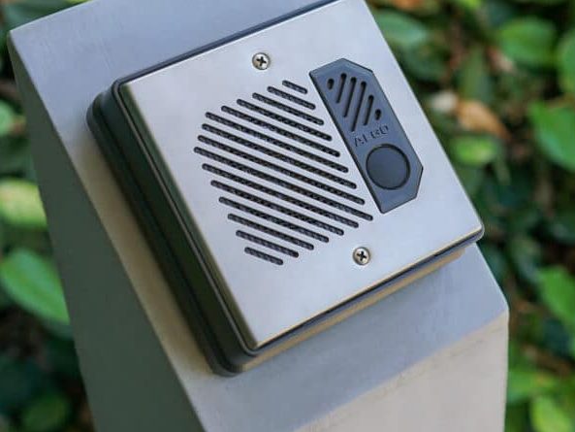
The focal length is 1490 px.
<question>From this photo, how wide is the metal mounting plate? [metres]</question>
<answer>0.117 m wide.</answer>
<question>How wide is the speaker grille where the fingers would close on it? [metres]</question>
<answer>Around 0.068 m, I'd say.</answer>
<question>What's the z-distance of the speaker grille from the camera? [metres]</question>
<answer>The camera is 0.591 m from the speaker grille.</answer>
<question>How much distance lies between the metal mounting plate at (291, 172) and the speaker grille at (271, 179), point to point? [metres]</question>
<answer>Around 0.009 m, point to point.</answer>
